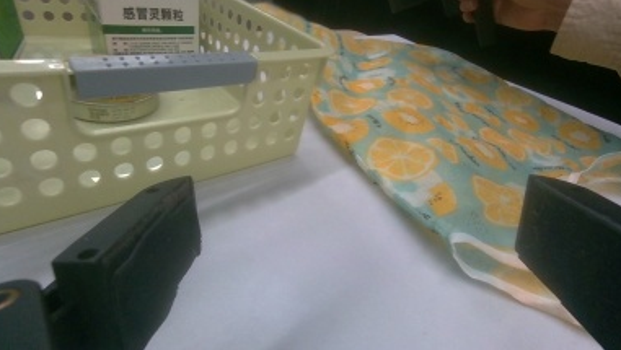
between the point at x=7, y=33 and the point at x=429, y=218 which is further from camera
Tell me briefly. Looks like the point at x=7, y=33.
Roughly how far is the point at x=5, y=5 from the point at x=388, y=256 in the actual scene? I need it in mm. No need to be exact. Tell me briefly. Approximately 358 millimeters.
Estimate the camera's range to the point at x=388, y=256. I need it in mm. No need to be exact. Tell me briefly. Close to 200 millimeters.
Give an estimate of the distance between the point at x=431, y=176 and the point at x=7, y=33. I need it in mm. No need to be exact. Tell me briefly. Approximately 351 millimeters.
